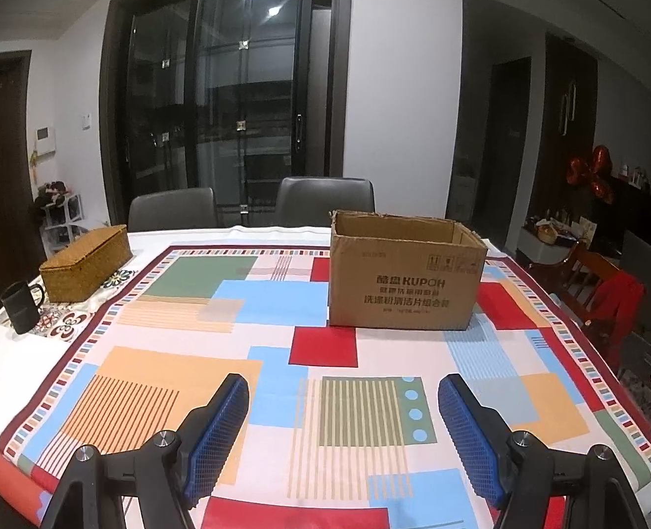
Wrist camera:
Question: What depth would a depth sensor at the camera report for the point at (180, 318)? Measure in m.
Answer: 0.49

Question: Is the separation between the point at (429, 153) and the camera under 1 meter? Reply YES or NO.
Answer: NO.

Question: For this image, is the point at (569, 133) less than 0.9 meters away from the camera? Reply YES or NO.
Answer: NO.

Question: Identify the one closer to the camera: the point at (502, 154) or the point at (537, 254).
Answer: point at (537, 254)

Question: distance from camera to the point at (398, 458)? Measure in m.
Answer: 0.27

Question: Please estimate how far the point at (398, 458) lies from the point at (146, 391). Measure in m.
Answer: 0.33

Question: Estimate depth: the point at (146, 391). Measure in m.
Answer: 0.34

